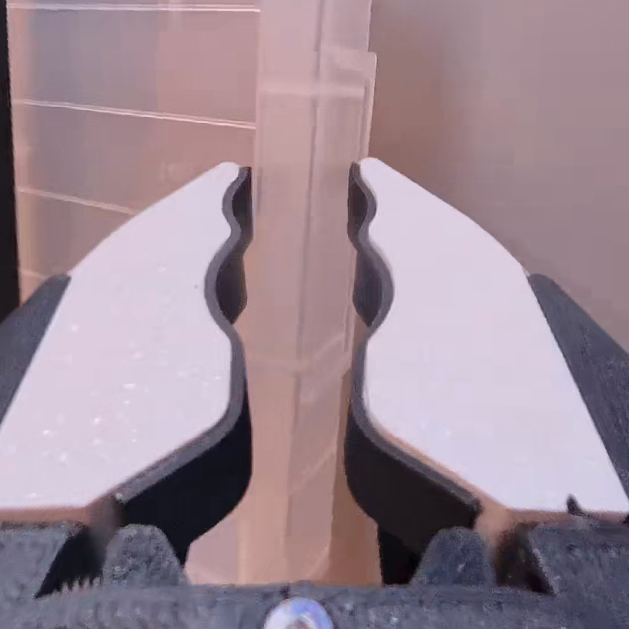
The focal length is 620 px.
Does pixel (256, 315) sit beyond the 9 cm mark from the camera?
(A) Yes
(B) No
(A)
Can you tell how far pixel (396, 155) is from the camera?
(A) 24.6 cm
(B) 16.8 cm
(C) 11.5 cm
(B)
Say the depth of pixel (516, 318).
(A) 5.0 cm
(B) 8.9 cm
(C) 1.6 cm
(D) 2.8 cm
(B)
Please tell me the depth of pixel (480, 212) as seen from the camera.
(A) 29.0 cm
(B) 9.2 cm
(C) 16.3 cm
(C)
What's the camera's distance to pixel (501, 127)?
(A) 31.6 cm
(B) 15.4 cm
(B)
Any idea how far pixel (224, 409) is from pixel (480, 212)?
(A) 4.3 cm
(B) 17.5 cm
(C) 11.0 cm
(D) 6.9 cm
(C)
